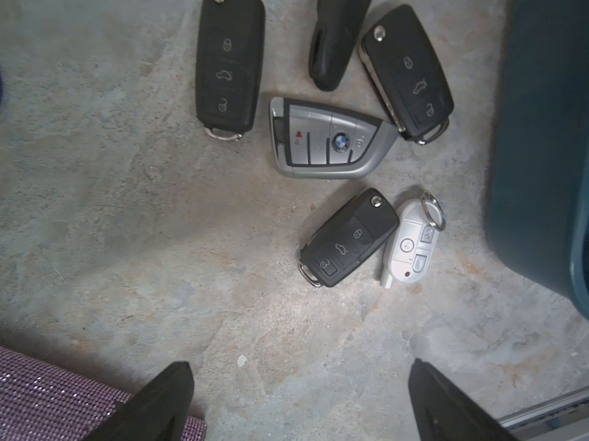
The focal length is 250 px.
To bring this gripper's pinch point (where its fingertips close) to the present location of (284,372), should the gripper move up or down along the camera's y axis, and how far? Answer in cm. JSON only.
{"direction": "down", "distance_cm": 5.2}

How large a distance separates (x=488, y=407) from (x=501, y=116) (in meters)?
0.212

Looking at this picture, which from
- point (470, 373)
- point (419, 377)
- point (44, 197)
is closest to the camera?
point (419, 377)

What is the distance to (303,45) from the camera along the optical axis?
145 millimetres

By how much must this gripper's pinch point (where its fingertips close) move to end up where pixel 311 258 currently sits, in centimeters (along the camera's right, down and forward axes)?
(0.7, -3.1, 6.1)

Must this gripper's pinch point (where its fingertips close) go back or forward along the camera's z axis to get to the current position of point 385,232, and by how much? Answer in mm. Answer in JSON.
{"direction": "forward", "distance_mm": 56}

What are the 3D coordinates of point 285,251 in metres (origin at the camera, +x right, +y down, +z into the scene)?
(-0.006, 0.020, 0.166)

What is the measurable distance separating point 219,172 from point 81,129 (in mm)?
80

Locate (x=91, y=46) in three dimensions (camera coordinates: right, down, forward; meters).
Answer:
(-0.111, -0.089, 0.143)

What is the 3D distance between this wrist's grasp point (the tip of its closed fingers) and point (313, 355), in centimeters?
9.5

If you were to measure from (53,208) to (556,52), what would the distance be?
291 mm

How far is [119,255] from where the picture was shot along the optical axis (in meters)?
0.162

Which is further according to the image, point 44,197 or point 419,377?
point 44,197

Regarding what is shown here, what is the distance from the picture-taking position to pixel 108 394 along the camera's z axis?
0.153 meters

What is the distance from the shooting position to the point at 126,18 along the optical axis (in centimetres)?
14.2

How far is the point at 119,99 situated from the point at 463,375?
29.8cm

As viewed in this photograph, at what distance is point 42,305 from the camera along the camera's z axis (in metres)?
0.165

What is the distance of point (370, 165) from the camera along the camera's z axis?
0.483ft

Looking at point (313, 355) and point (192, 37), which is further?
point (313, 355)

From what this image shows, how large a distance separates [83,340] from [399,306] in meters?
0.221

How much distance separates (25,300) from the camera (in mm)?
164

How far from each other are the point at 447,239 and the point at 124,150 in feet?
0.706

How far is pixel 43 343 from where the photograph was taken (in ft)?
0.555

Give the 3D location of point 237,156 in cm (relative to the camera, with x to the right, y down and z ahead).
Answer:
(-3.5, -3.6, 15.5)

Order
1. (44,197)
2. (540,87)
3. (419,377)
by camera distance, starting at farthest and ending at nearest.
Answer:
(44,197)
(540,87)
(419,377)

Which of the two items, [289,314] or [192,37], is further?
[289,314]

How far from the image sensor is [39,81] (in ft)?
0.476
